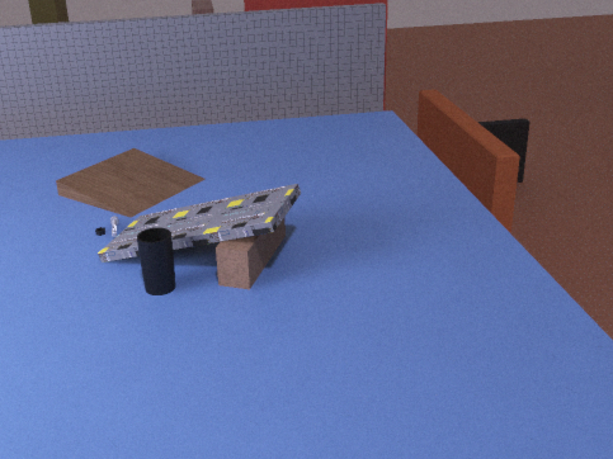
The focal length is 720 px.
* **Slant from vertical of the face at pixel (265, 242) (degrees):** 0
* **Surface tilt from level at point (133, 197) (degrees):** 9
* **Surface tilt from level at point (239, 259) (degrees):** 90
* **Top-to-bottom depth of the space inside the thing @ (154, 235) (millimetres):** 50
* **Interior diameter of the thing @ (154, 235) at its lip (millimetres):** 26
